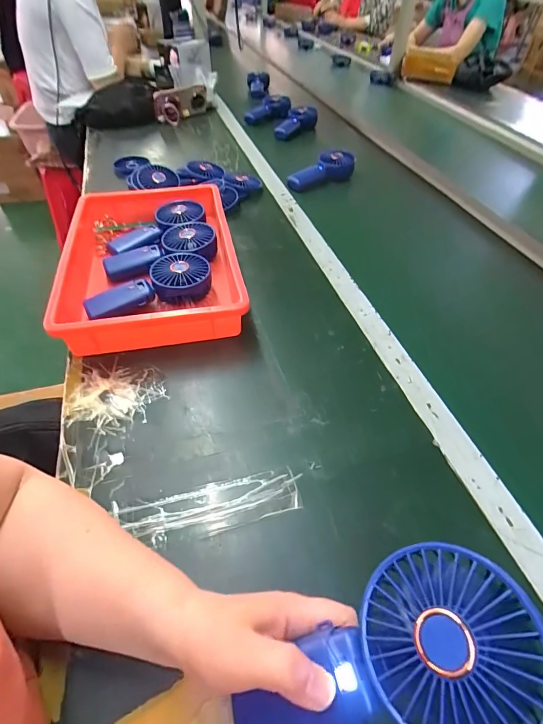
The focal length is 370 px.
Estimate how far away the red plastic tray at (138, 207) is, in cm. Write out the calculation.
Opposite edges: (46, 305), (250, 304)
True span: about 32.1 cm
Span in the image = sqrt((250 - 46)^2 + (305 - 304)^2) = 204 px
Depth = focal length * true span / span in the image = 370 * 32.1 / 204 = 58.2 cm
